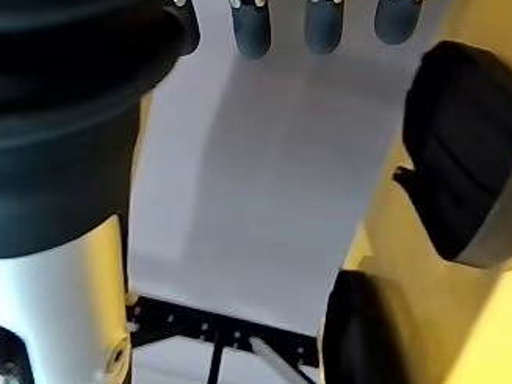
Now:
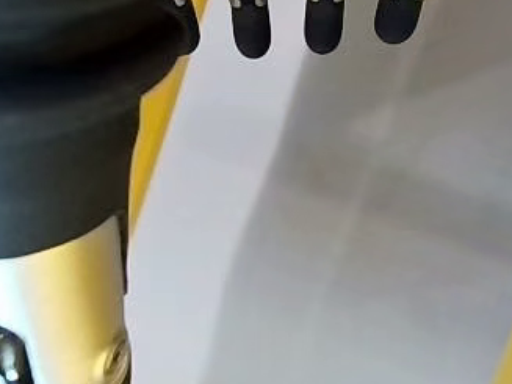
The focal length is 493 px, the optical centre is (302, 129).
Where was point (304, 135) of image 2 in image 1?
hidden
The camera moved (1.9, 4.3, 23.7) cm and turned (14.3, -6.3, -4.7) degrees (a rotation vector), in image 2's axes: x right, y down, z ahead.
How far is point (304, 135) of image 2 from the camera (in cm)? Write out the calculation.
Match in image 1: hidden, so can't triangulate
Estimated depth ≈ 70.6 cm
